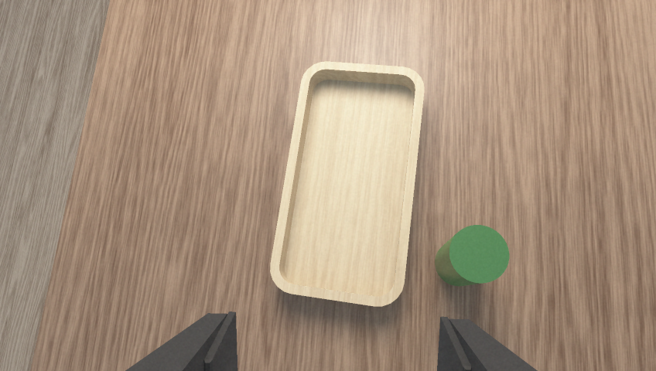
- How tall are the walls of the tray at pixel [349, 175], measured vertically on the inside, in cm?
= 1.9
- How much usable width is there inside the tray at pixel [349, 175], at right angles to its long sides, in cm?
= 8.6
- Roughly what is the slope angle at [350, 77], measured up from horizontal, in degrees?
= 88
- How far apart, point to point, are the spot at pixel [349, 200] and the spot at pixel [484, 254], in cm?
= 12.6
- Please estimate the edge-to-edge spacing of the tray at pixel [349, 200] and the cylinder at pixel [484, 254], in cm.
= 2.2
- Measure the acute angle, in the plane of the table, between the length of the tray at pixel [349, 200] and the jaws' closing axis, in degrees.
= 83
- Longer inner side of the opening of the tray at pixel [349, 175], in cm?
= 17.4
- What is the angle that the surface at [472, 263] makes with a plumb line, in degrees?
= 90
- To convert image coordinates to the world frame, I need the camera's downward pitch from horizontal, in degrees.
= 75
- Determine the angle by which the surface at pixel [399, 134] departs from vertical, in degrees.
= 90
